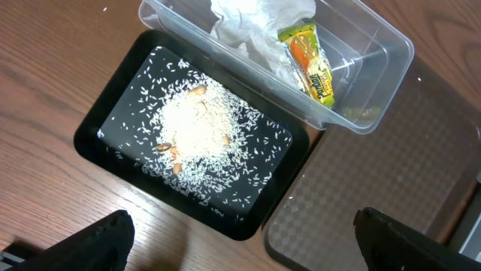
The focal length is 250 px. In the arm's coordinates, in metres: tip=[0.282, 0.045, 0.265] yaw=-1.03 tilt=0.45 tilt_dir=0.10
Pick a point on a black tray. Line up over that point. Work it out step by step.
Black tray: at (95, 149)
Going straight down, the gripper lands at: (204, 148)
Gap right in the picture: about -0.147 m
Gap up in the picture: about 0.000 m
Picture right, in the arm's axes = (cos(yaw), sin(yaw)) = (cos(-1.03), sin(-1.03)) = (0.515, -0.857)
Picture up, in the arm's axes = (-sin(yaw), cos(yaw)) = (0.857, 0.515)
Move = gap right * picture right + gap up * picture up = -0.147 * (0.515, -0.857) + 0.000 * (0.857, 0.515) = (-0.076, 0.126) m
Target = tip + move = (0.282, 0.045) + (-0.076, 0.126) = (0.206, 0.171) m
Length of the move = sqrt((-0.076)^2 + 0.126^2) = 0.147 m
Lined up already (within 0.02 m)? 0.147 >= 0.02, so no
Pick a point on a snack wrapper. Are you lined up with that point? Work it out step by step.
Snack wrapper: at (304, 51)
Going straight down, the gripper lands at: (204, 148)
Gap right in the picture: about 0.135 m
Gap up in the picture: about 0.138 m
Picture right, in the arm's axes = (cos(yaw), sin(yaw)) = (cos(-1.03), sin(-1.03)) = (0.515, -0.857)
Picture up, in the arm's axes = (-sin(yaw), cos(yaw)) = (0.857, 0.515)
Move = gap right * picture right + gap up * picture up = 0.135 * (0.515, -0.857) + 0.138 * (0.857, 0.515) = (0.188, -0.045) m
Target = tip + move = (0.282, 0.045) + (0.188, -0.045) = (0.470, 0.000) m
Length of the move = sqrt(0.188^2 + (-0.045)^2) = 0.193 m
Lined up (within 0.02 m)? 0.193 >= 0.02, so no
